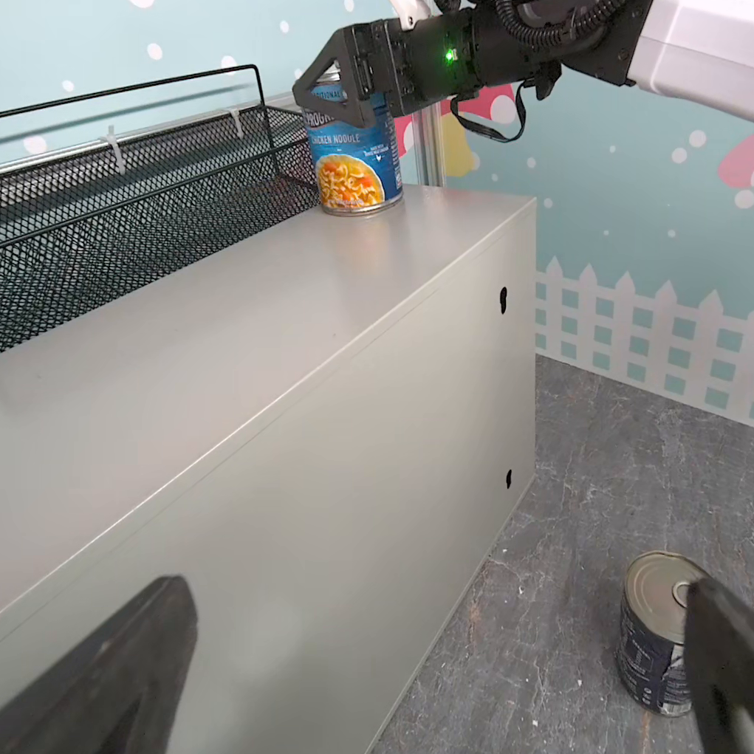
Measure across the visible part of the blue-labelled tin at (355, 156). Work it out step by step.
Real span ~ 7.8 cm
Edge pixels: (314, 165), (396, 148)
Apparent span = sqrt((396 - 314)**2 + (165 - 148)**2) = 84 px
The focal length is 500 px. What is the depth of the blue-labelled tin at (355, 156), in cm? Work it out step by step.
Depth = focal length * real span / apparent span = 500 * 7.8 / 84 = 46.4 cm
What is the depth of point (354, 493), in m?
0.324
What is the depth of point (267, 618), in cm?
28.1
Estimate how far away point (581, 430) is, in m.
0.709
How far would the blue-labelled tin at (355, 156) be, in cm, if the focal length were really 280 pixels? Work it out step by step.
Depth = focal length * real span / apparent span = 280 * 7.8 / 84 = 26.0 cm
